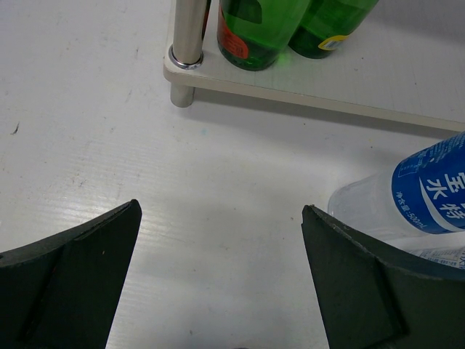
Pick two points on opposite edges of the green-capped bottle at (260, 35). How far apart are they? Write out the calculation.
Physical size ~ 6.3 cm
Opposite edges: (217, 35), (291, 35)
Apparent size = 291 - 217 = 74 px
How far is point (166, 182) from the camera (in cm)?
27.8
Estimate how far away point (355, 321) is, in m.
0.087
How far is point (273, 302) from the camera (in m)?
0.265
